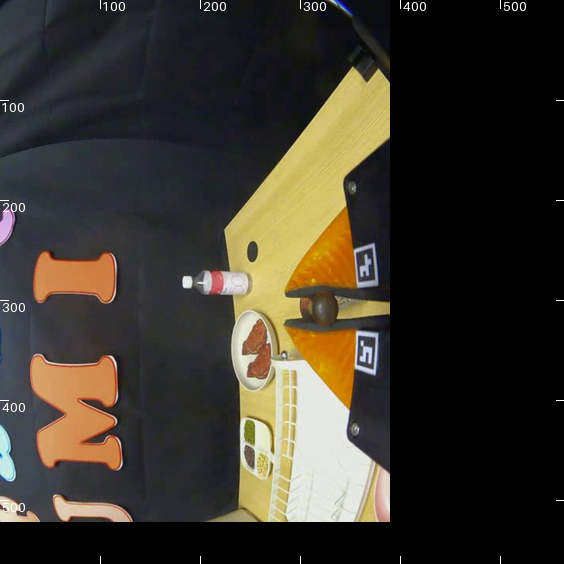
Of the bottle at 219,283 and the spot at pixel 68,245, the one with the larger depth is the spot at pixel 68,245.
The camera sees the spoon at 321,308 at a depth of 3.8 inches.
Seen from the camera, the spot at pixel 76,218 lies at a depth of 29.1 inches.
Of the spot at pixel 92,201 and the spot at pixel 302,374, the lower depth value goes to the spot at pixel 302,374.
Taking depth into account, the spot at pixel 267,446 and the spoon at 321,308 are 20.4 inches apart.
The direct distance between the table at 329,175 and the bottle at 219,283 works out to 14.1 inches.
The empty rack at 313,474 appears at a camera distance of 10.9 inches.
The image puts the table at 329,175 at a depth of 13.7 inches.
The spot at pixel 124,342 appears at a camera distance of 25.7 inches.
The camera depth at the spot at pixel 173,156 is 33.6 inches.
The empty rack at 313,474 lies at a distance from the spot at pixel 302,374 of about 7.4 inches.
